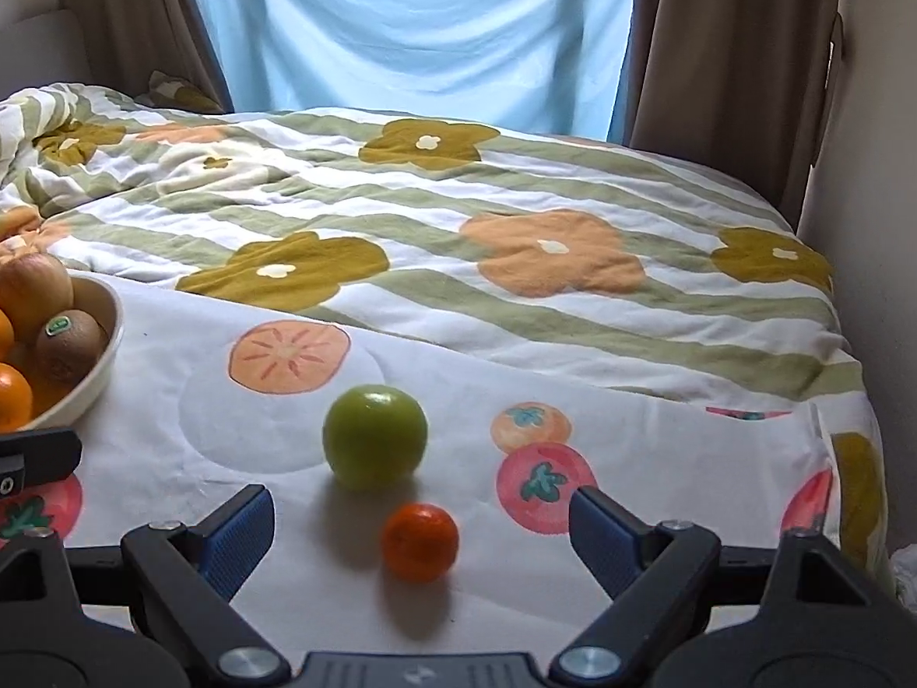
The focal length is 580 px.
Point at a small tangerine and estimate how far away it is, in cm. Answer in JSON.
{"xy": [419, 542], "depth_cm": 24.8}
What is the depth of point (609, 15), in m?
1.258
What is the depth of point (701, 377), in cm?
62.2
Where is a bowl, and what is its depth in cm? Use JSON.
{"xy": [98, 370], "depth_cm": 32.1}
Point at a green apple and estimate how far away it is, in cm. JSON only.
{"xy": [376, 436], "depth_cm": 28.0}
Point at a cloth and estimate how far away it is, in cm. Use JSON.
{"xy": [285, 424], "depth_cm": 33.7}
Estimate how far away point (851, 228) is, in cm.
92.3
